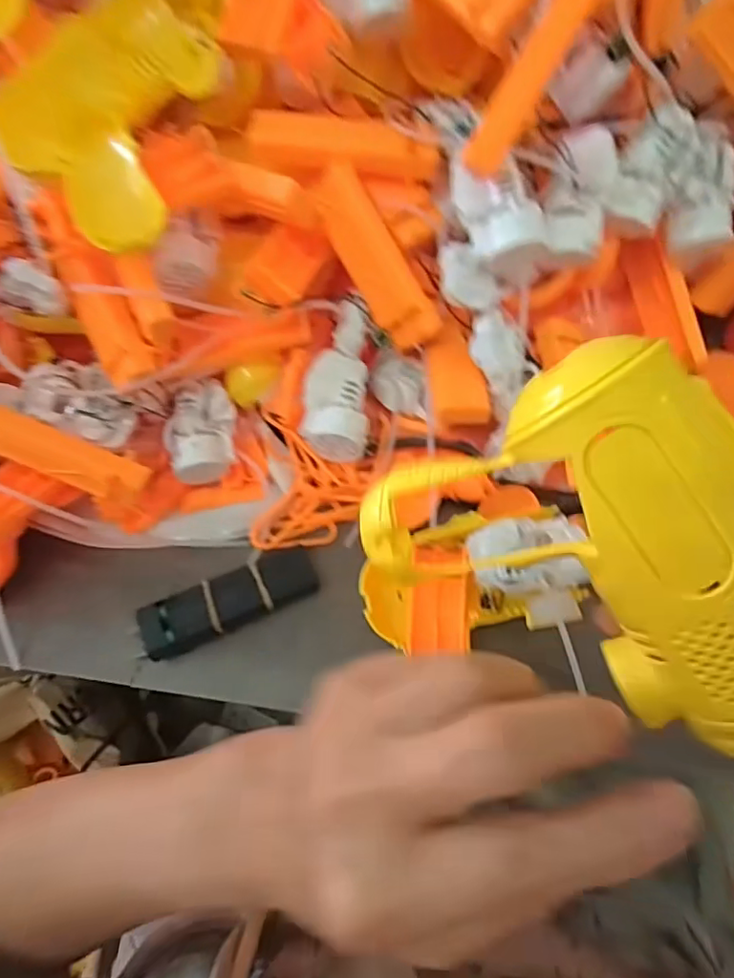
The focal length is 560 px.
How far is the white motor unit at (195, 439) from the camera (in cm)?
37.7
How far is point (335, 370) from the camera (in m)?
0.343
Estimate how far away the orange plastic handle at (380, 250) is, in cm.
34.1
